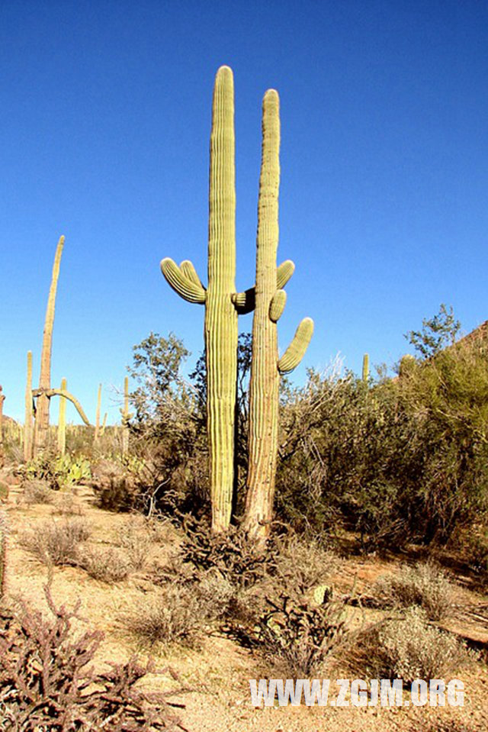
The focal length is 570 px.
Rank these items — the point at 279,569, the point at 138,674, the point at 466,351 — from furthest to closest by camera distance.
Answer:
the point at 466,351, the point at 279,569, the point at 138,674

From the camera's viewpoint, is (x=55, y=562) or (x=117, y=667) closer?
(x=117, y=667)

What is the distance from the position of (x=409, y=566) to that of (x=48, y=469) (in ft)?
36.2

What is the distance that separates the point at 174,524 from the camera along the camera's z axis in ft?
32.6

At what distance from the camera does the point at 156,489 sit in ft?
34.5

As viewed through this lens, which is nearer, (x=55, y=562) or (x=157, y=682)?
(x=157, y=682)

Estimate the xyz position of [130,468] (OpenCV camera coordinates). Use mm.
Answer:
(-2665, 2389, 13438)

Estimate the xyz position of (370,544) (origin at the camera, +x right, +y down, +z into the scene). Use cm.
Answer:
(208, 292, 941)

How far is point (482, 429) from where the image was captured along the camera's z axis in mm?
8234

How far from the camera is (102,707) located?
3.28m

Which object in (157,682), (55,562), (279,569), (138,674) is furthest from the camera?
(55,562)

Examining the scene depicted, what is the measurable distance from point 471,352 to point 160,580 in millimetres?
6669

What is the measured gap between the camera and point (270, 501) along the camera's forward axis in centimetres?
836

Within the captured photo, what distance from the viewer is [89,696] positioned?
10.6 ft

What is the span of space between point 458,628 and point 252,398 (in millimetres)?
3924

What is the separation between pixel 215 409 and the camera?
862 centimetres

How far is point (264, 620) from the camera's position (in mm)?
5152

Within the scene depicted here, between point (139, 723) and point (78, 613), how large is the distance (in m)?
2.55

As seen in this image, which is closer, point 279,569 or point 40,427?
point 279,569

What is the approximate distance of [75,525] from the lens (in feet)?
27.8

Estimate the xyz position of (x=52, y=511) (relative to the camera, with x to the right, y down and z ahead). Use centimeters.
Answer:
(-398, 301, 1194)

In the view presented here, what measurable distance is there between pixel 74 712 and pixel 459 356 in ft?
28.6

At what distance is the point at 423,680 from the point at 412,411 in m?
5.19
